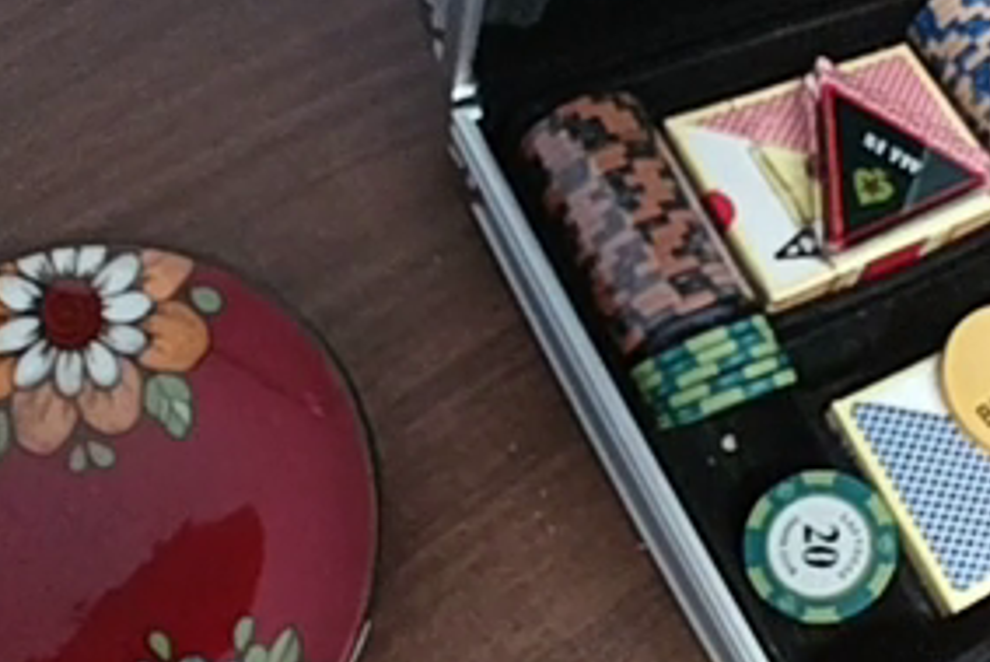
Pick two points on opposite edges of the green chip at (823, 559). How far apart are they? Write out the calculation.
Real span ≈ 4.0 cm
Opposite edges: (784, 480), (853, 618)
Span in pixels = √((853 - 784)² + (618 - 480)²) = 154 px
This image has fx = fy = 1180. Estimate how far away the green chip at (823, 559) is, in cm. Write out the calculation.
Distance = focal length × real span / span in pixels = 1180 × 4.0 / 154 = 30.6 cm
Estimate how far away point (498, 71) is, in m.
0.32
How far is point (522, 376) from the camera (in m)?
0.33
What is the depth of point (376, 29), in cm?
37.5
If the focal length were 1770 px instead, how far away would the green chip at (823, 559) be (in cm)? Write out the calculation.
Distance = focal length × real span / span in pixels = 1770 × 4.0 / 154 = 46.0 cm
